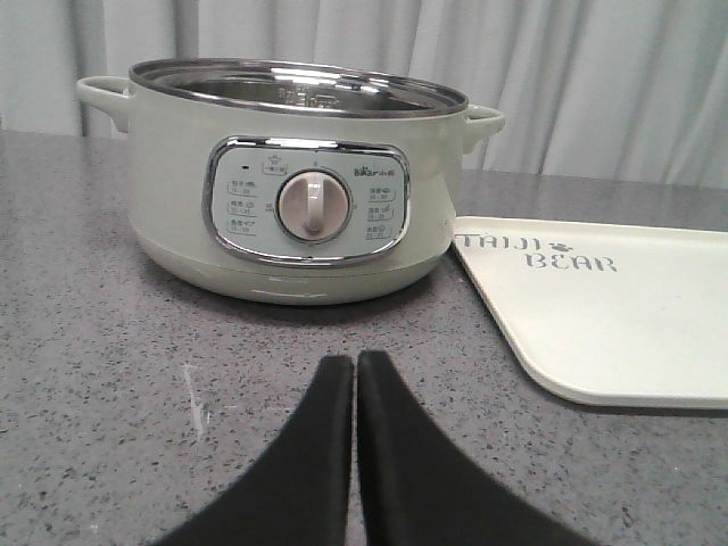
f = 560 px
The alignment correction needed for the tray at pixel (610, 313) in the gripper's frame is 18.9 cm to the right and 11.9 cm down.
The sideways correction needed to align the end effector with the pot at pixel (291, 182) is 2.9 cm to the left.
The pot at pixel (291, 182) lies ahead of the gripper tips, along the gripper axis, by 19.9 cm.
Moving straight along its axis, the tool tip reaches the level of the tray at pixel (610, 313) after 25.5 cm.
